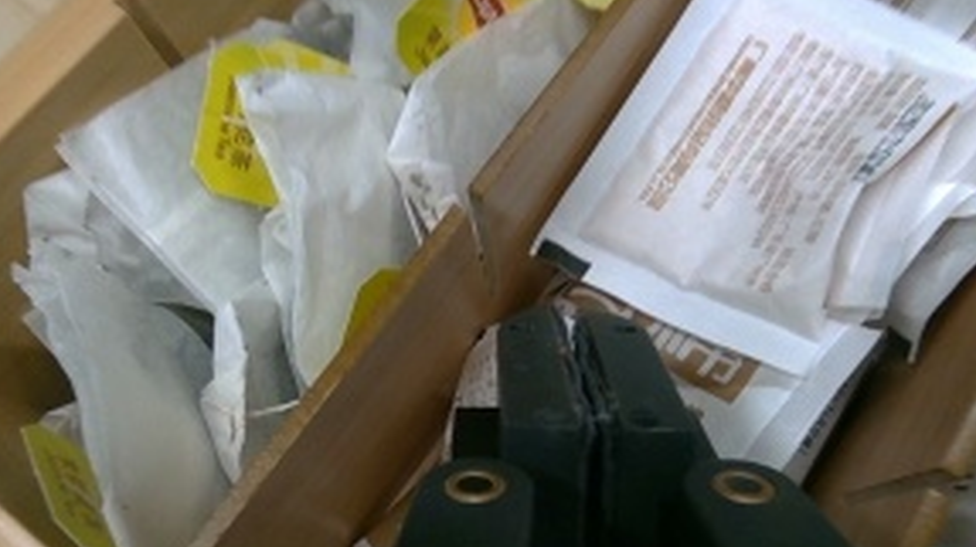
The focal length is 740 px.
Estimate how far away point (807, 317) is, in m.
0.112
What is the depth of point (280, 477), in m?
0.096
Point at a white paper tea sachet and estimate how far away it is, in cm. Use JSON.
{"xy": [800, 83], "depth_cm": 12.4}
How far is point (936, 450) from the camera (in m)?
0.091
